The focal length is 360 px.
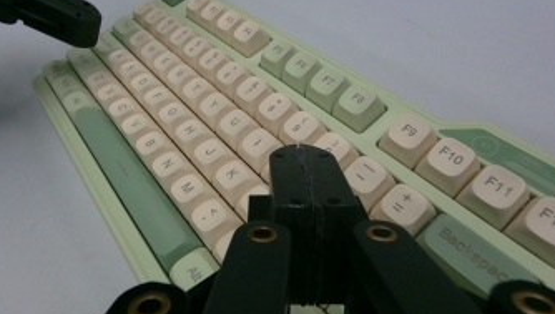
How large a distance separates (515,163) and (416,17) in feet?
0.493

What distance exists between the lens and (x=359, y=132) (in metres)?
0.165

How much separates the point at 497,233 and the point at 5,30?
1.438 ft

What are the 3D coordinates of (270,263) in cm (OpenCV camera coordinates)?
(-0.1, 1.8, 6.3)

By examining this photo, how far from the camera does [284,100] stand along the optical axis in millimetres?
174

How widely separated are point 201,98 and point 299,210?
13.1 centimetres

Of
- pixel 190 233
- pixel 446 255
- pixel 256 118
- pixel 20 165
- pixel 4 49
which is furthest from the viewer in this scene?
pixel 4 49

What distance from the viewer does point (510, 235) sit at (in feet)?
0.418

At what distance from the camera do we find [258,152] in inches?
6.46

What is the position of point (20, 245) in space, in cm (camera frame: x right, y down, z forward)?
(-13.9, 4.8, 19.1)

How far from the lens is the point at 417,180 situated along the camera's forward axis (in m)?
0.145

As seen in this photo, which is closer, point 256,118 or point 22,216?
point 256,118

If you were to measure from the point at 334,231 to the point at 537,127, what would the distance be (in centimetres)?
16.3

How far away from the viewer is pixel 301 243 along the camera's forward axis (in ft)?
0.257

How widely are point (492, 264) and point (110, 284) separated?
0.521 ft

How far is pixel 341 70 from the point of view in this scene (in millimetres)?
187

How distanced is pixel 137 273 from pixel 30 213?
10.3 centimetres

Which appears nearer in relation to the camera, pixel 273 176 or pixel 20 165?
pixel 273 176

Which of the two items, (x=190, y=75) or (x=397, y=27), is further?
(x=397, y=27)

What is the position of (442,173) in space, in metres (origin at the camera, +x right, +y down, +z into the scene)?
(0.062, 0.006, 0.138)

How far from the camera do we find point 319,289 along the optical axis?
3.11 inches

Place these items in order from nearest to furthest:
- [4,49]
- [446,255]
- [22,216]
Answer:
1. [446,255]
2. [22,216]
3. [4,49]

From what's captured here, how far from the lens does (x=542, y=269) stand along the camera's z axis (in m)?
0.120
